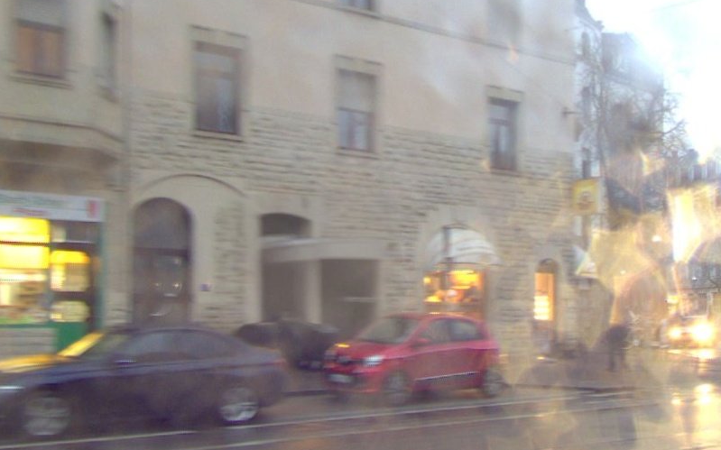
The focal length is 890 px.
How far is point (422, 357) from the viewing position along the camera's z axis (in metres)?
15.7

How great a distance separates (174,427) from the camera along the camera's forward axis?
39.4 feet

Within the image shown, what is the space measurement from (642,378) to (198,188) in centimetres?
1101

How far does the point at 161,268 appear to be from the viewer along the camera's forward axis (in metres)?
19.9

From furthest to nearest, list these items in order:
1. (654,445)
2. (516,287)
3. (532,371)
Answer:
(516,287), (532,371), (654,445)

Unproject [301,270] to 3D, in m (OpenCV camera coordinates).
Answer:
(-1.81, 1.38, 27.37)

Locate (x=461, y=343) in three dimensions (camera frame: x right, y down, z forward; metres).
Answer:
(1.90, 2.12, 16.45)

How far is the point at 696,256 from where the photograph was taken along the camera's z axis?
173ft

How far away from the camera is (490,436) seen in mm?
10323

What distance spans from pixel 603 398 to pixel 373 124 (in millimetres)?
10272

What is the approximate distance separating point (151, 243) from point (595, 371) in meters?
10.4

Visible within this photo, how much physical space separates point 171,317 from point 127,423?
24.8 ft

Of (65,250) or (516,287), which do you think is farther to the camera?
(516,287)

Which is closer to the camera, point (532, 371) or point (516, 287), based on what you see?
point (532, 371)

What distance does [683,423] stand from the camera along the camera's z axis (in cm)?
1130

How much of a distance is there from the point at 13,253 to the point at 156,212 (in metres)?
4.06

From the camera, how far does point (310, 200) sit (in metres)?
21.6

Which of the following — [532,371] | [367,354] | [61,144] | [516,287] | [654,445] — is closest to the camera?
[654,445]

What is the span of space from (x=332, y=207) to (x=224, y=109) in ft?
11.7

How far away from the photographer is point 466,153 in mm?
24570

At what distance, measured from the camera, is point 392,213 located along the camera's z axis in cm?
2302

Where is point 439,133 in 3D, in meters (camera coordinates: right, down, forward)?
(2.14, -2.35, 24.10)

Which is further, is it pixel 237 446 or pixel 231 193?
pixel 231 193
